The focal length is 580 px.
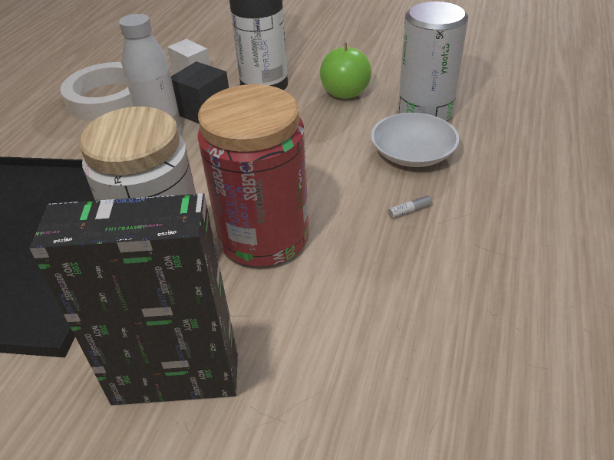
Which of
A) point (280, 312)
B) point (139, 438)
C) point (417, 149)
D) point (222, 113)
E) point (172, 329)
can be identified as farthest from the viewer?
point (417, 149)

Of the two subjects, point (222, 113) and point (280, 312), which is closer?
point (222, 113)

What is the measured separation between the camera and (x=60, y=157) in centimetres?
66.0

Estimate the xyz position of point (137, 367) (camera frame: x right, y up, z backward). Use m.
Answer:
(-0.115, -0.094, -0.396)

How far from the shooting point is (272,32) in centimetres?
68.8

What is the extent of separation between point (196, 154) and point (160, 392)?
12.24 inches

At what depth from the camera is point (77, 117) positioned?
720 millimetres

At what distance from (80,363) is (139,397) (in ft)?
0.221

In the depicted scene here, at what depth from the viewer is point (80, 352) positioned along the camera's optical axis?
0.463 metres

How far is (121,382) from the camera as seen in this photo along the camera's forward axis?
0.407 m

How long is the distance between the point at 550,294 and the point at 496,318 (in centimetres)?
5.5

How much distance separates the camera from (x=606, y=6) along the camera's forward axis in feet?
2.944

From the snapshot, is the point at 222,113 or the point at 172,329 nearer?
the point at 172,329

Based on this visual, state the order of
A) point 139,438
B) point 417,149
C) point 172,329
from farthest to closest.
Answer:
point 417,149 > point 139,438 > point 172,329

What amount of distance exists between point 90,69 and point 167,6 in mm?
264

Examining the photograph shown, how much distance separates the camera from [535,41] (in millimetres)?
821

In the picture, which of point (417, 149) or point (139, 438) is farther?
point (417, 149)

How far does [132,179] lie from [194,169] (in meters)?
0.235

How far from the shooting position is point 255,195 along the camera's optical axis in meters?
0.460

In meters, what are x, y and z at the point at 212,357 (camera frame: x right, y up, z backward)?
(-0.064, -0.086, -0.393)

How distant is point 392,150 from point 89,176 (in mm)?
340

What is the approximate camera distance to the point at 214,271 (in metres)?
0.362

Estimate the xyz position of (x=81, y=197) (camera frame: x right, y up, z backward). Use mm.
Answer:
(-233, 34, -601)
